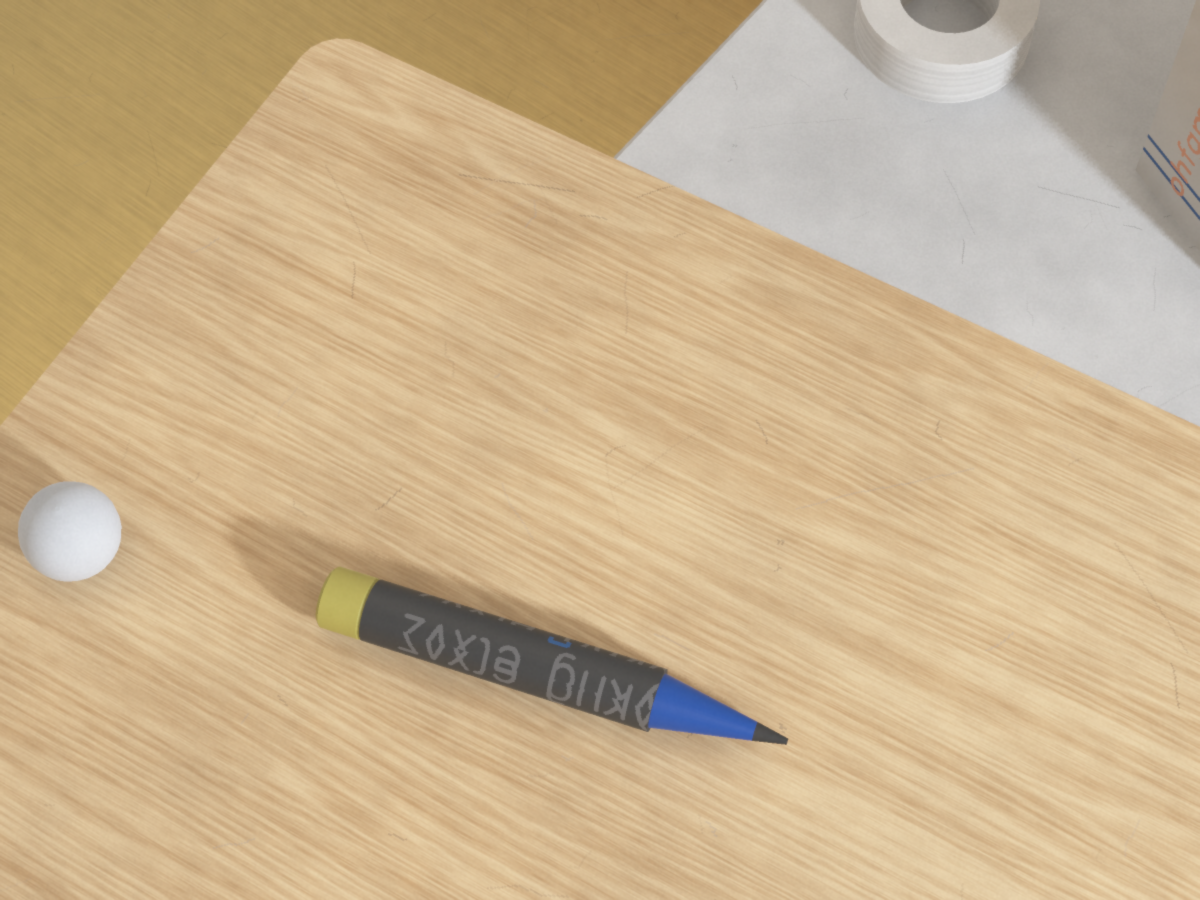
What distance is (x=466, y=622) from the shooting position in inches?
21.69

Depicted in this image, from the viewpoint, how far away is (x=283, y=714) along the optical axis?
55.8 cm

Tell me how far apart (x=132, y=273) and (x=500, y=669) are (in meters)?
0.180

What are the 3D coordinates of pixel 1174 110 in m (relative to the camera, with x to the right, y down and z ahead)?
(0.169, -0.100, 0.604)

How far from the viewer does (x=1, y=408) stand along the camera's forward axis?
1.622 meters

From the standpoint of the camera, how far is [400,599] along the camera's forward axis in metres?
0.555

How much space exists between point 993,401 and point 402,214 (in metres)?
0.189

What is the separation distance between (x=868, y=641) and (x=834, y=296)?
11.3 cm

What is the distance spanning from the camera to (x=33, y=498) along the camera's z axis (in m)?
0.564

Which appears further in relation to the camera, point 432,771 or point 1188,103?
point 1188,103

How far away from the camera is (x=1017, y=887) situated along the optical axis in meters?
0.532

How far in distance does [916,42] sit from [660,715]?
0.236 metres

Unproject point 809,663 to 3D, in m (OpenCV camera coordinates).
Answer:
(0.057, 0.058, 0.563)

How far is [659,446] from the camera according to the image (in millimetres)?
596

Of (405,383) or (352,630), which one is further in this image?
(405,383)

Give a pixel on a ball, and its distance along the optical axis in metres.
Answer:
[69,531], 0.556 metres

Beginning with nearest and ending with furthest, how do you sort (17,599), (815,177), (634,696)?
(634,696) → (17,599) → (815,177)

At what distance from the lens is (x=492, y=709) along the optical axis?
0.558 m
